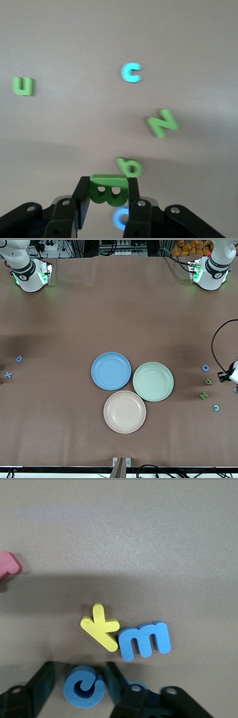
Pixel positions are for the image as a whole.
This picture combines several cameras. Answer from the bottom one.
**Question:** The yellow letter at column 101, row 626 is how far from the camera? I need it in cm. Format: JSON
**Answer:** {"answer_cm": 13.7}

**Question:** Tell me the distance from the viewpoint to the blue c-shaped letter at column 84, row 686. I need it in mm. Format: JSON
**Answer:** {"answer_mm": 143}

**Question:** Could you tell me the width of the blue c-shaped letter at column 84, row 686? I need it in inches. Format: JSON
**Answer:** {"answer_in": 1.2}

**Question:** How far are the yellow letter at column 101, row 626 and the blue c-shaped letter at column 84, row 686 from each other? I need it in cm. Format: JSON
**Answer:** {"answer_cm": 4.8}

